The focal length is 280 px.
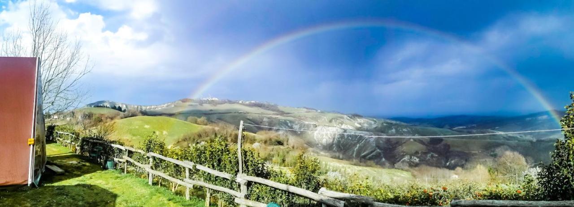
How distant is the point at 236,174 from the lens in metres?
7.69

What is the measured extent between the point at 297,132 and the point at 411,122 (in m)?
34.8

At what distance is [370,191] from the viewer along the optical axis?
10.1 meters

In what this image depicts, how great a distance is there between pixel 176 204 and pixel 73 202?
2791 millimetres

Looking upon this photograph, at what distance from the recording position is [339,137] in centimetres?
3525

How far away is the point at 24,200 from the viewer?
8.06 metres

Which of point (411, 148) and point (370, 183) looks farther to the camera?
point (411, 148)

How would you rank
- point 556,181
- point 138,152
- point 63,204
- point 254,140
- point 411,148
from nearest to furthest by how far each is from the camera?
point 556,181 < point 63,204 < point 138,152 < point 254,140 < point 411,148

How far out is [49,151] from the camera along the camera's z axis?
1958 cm

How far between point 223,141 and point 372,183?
27.8ft

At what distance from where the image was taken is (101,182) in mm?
10945

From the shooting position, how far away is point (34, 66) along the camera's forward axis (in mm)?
9391

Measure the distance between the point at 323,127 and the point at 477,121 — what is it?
44.8 metres

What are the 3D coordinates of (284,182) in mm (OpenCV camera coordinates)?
(-71, 1946, 6922)

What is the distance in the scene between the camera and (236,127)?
2920 centimetres

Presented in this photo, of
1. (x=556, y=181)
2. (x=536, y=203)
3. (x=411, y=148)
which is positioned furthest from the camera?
(x=411, y=148)

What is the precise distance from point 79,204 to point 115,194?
1369 millimetres

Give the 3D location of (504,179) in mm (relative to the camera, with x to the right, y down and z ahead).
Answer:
(12806, 4520, 16641)

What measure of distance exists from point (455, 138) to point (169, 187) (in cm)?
3535

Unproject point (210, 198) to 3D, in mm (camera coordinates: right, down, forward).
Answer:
(-2417, 3037, 8977)

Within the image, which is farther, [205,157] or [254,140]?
[254,140]

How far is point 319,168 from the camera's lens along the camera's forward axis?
22.6 feet

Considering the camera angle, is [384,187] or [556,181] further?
[384,187]
